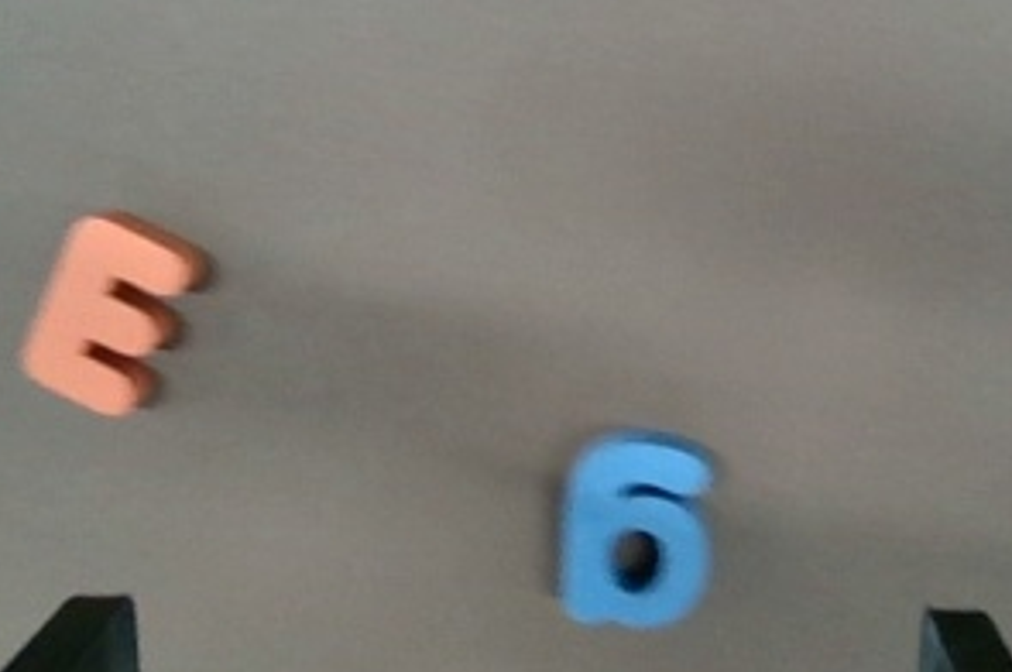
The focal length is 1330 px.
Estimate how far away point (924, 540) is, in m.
0.23
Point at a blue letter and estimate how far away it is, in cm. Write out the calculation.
Location: (629, 533)
Opposite edges: (632, 625), (639, 434)
Apparent size = sqrt((639 - 632)^2 + (625 - 434)^2) = 191 px
Physical size ≈ 3.4 cm
Depth = focal length * physical size / apparent size = 1330 * 3.4 / 191 = 23.7 cm
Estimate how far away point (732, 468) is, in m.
0.23
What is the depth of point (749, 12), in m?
0.22
